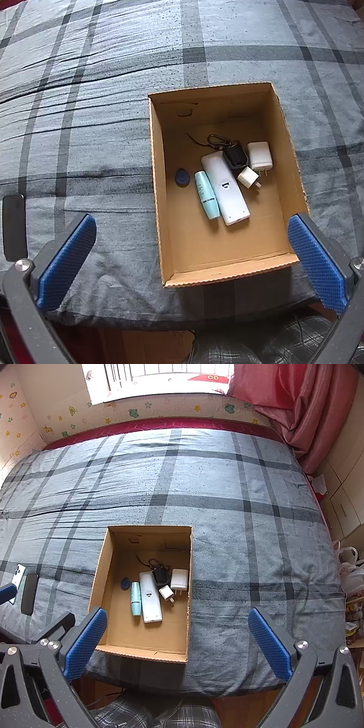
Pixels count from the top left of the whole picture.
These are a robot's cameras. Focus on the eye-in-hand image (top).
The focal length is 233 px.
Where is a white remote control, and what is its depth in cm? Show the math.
Pixel: (227, 191)
Opposite edges: (211, 153), (238, 221)
Size in pixels = √((238 - 211)² + (221 - 153)²) = 73 px
Actual size ≈ 13.4 cm
Depth = focal length · actual size / size in pixels = 233 · 13.4 / 73 = 42.8 cm
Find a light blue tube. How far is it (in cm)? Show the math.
Pixel: (207, 195)
Opposite edges: (198, 171), (215, 219)
Size in pixels = √((215 - 198)² + (219 - 171)²) = 51 px
Actual size ≈ 9.0 cm
Depth = focal length · actual size / size in pixels = 233 · 9.0 / 51 = 41.1 cm
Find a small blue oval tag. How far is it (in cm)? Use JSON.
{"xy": [182, 178], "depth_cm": 43.2}
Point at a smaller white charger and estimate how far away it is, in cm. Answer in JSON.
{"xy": [248, 178], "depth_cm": 40.3}
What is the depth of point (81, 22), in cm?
62.6
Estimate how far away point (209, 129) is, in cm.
47.1
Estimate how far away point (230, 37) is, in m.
0.570
